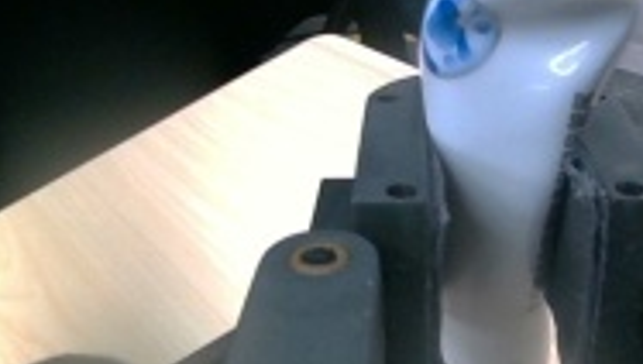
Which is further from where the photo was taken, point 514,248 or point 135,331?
point 135,331

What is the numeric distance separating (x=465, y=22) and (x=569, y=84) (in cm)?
1.3

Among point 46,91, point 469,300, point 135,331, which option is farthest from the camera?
point 46,91

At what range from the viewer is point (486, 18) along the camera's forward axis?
74 mm

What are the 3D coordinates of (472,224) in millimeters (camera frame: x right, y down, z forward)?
(18, 5, 88)

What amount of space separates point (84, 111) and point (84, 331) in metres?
0.69

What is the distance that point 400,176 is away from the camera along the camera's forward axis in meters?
0.08

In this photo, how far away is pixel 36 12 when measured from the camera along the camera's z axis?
1.04 m

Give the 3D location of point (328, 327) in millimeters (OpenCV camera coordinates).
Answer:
(1, 12, 64)

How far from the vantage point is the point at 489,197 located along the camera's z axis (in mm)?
85

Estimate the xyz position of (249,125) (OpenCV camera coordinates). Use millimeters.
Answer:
(-61, -50, 658)

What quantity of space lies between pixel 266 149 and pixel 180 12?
628mm

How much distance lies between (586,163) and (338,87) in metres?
0.60

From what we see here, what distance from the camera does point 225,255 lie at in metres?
0.54

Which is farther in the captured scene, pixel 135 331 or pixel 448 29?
pixel 135 331

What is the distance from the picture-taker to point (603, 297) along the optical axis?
0.08m

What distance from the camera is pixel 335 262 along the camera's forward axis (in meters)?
0.07

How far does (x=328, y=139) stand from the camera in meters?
0.62

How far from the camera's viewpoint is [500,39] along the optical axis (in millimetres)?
75

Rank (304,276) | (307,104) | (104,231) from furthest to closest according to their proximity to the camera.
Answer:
1. (307,104)
2. (104,231)
3. (304,276)

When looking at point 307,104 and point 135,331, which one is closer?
point 135,331

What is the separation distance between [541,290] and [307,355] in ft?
0.14
